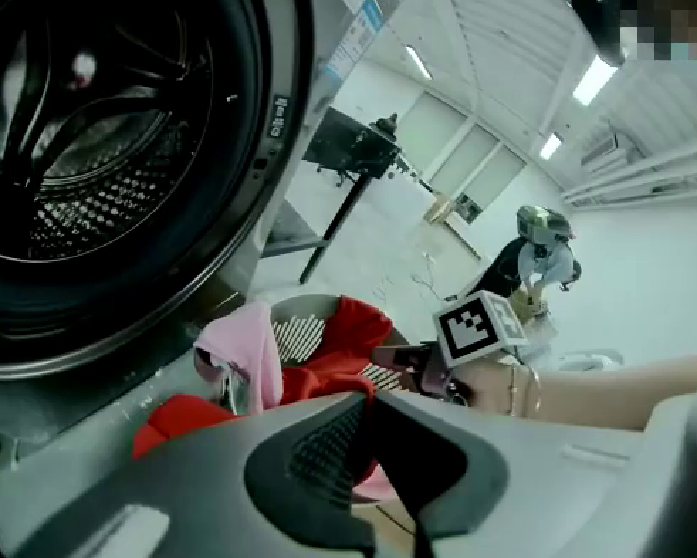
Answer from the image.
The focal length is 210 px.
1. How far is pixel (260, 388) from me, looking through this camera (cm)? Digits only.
26.6
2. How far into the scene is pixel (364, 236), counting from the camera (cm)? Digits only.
207.0
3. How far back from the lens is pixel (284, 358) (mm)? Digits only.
502
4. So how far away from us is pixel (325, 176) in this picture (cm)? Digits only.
266.5
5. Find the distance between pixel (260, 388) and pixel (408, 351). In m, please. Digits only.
0.206
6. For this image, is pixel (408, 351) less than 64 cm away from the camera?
Yes
